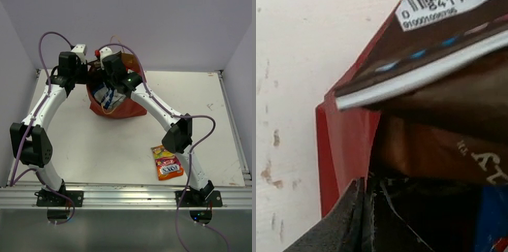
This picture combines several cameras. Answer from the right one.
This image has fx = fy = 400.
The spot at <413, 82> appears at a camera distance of 0.084 m.
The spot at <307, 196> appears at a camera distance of 0.359 m.
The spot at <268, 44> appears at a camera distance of 0.381 m.
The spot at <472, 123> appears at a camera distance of 0.086 m.
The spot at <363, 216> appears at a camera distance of 0.106 m.
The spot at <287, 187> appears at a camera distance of 0.359 m.
